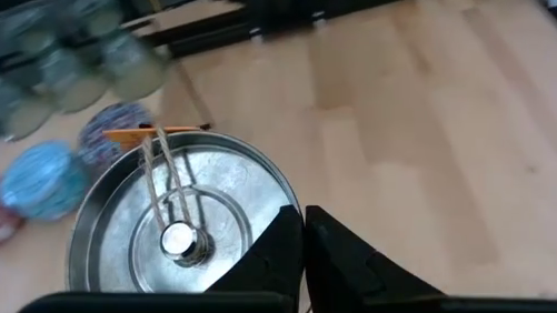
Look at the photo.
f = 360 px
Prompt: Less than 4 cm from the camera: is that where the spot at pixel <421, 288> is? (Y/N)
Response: N

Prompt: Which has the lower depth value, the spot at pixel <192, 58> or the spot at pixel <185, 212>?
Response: the spot at pixel <185, 212>

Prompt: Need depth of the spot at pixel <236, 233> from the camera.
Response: around 12.3 cm

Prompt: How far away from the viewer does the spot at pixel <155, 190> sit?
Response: around 13.1 cm

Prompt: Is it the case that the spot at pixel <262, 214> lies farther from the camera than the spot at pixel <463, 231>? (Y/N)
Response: N

